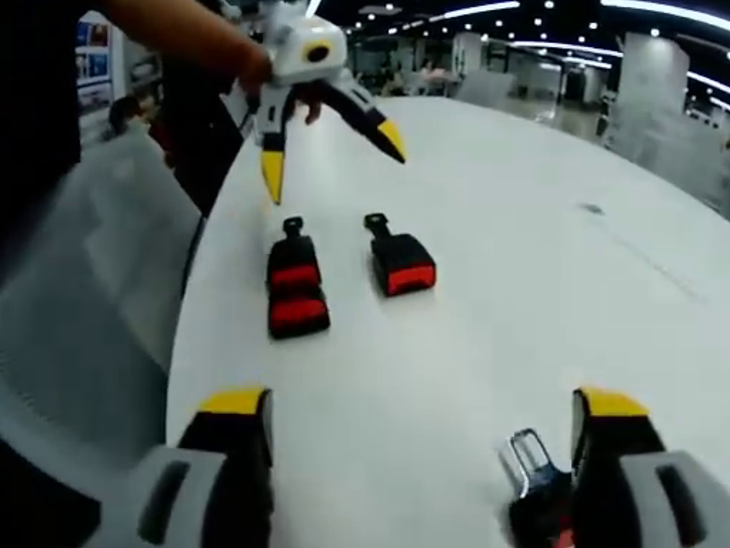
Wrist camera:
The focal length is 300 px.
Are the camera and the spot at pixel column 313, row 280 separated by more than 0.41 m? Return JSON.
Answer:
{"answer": false}
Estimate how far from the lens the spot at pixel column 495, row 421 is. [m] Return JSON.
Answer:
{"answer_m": 0.170}
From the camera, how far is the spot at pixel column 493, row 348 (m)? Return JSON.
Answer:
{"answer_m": 0.217}
